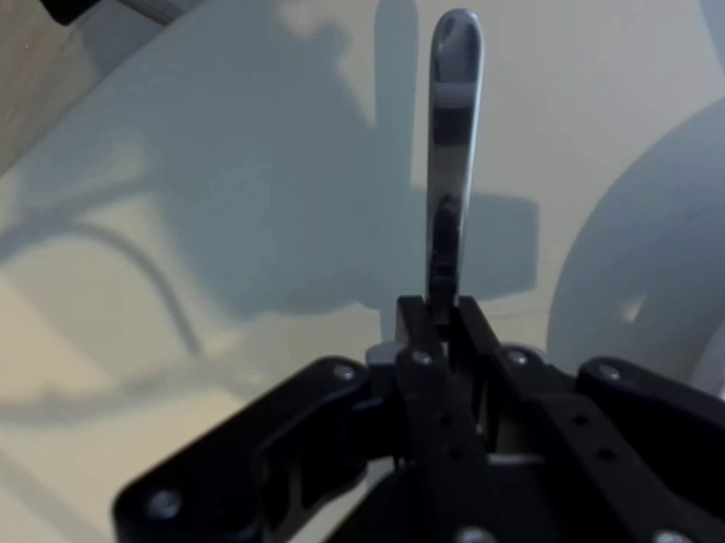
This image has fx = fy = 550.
[request] Any idea how far the spot at (631, 283) is from the fork at (453, 151), in cm?
[reply] Best guess: 8.1 cm.
[request] Is the spot at (535, 112) at less than 10 cm from the camera? True or false?
[reply] False
[request] How much depth separates the spot at (420, 444) from the fork at (453, 151), in cm?
[reply] It's 6.8 cm farther away.
[request] How long would a straight line from the spot at (69, 219) to the spot at (420, 444) be, in cm?
[reply] The distance is about 17.5 cm.
[request] If I drew a straight line from the spot at (13, 239) to the spot at (99, 292), how long would it be, in cm?
[reply] It's about 4.0 cm.
[request] i need the depth for the spot at (13, 239)
Report lengths in cm.
[reply] It's about 21.1 cm away.
